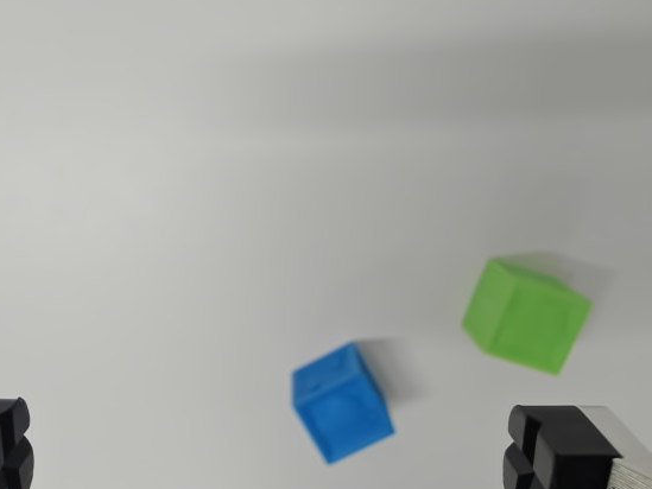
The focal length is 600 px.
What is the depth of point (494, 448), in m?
0.48
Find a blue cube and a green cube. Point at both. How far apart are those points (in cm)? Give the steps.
Blue cube: at (339, 402), depth ≈ 41.6 cm
Green cube: at (524, 317), depth ≈ 39.8 cm
Difference in the image plane ≈ 13.5 cm
Depth difference = 41.6 - 39.8 = 1.8 cm
Total distance = sqrt(difference in the image plane^2 + depth difference^2) = sqrt(13.5^2 + 1.8^2) = 13.6 cm
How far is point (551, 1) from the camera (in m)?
0.40
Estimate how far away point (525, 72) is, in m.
0.41
